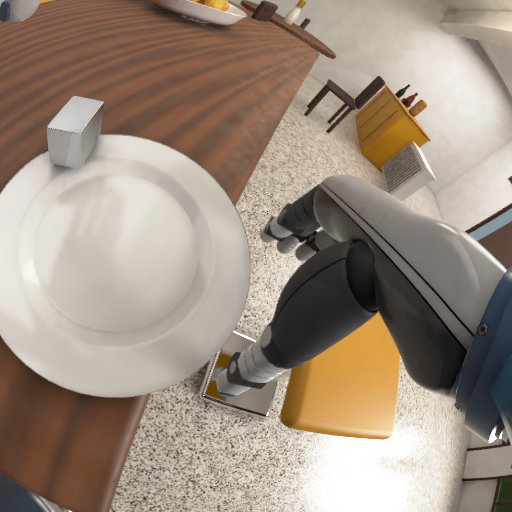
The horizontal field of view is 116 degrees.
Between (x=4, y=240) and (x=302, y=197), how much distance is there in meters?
0.267

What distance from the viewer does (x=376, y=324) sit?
0.607 meters

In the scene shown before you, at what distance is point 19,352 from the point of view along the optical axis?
0.121 meters

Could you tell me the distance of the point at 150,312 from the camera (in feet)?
0.678

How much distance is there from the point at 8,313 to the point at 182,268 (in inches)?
6.76

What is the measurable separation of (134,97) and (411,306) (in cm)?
43.5

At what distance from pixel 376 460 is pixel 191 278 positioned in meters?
1.809

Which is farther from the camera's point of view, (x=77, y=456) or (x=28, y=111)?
(x=28, y=111)

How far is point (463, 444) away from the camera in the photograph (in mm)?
1760

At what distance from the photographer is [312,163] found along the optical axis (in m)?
2.128

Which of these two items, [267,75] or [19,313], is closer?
[19,313]

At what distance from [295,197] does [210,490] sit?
1.800 m

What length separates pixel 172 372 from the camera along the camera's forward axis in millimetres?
183

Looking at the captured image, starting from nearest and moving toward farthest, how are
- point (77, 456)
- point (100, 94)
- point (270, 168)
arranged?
point (77, 456)
point (100, 94)
point (270, 168)

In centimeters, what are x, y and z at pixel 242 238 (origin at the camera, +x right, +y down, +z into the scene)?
(-1.5, -1.9, 27.9)

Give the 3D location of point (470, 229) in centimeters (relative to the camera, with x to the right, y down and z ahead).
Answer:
(404.6, -50.0, 352.6)

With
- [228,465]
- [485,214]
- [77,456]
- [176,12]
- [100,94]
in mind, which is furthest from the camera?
[485,214]

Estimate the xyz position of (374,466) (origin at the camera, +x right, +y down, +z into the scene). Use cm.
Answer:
(77.2, 137.2, 110.6)

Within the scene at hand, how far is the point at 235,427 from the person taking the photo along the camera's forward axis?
2.944 ft

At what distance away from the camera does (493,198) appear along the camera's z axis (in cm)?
323.8

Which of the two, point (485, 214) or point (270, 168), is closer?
point (270, 168)

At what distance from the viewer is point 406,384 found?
1569 mm

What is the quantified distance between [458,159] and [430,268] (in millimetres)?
6249
